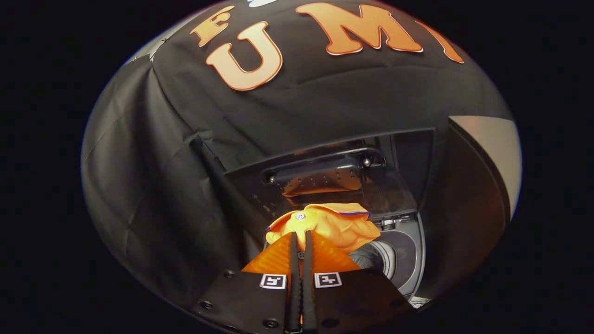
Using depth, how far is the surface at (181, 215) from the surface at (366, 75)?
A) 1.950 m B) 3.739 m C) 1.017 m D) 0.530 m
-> C
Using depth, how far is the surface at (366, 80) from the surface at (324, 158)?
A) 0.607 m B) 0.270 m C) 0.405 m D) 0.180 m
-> C
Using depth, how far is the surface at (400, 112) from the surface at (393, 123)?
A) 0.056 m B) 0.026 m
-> A
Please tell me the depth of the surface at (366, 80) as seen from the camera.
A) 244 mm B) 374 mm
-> B
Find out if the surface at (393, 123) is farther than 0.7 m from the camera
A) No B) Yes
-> A
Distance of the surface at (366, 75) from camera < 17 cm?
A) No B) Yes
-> A
